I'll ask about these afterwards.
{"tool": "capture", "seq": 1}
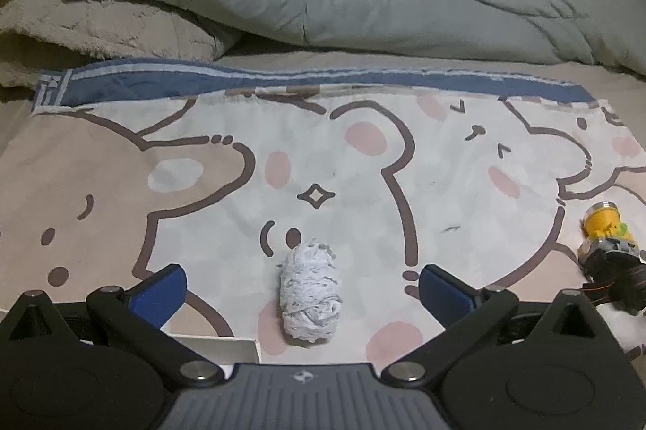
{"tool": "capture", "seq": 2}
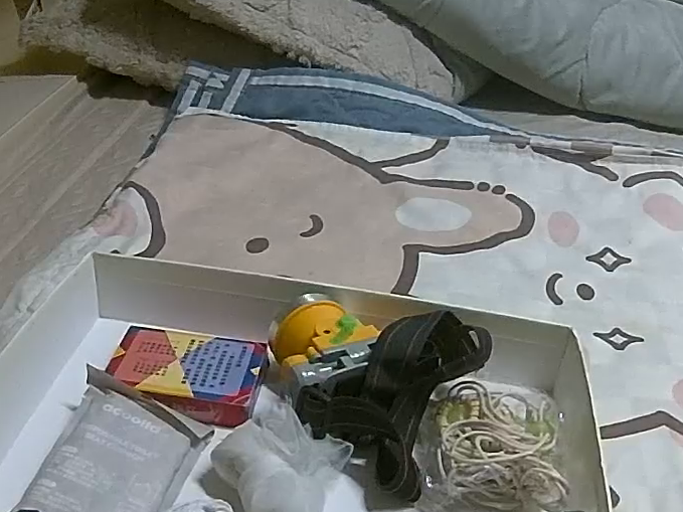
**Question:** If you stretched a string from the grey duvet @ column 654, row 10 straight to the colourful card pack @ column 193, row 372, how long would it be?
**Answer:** Around 77.3 centimetres, point to point.

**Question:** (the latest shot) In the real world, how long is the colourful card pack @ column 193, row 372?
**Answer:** I make the colourful card pack @ column 193, row 372 about 9.1 centimetres.

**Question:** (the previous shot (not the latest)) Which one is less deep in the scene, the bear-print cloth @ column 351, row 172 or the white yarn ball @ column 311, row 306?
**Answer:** Looks like the white yarn ball.

